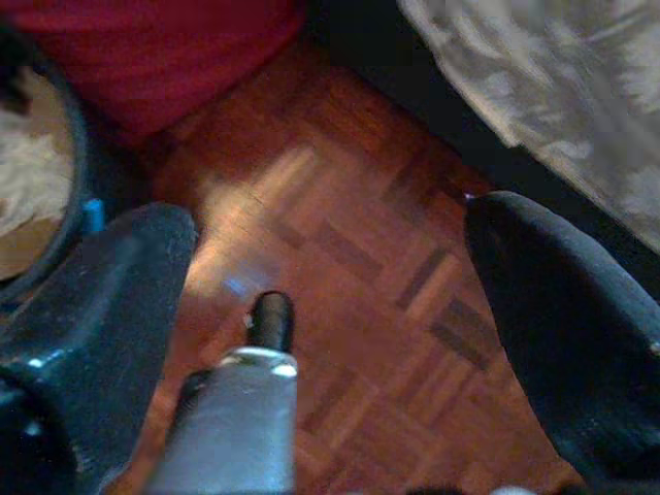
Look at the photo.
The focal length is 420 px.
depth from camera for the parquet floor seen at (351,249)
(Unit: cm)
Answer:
approx. 65.1 cm
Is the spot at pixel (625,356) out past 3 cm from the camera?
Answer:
yes
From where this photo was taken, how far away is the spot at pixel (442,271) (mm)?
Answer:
approx. 659 mm
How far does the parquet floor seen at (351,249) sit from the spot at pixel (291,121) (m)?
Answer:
approx. 0.219 m
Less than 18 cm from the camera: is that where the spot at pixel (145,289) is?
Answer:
yes
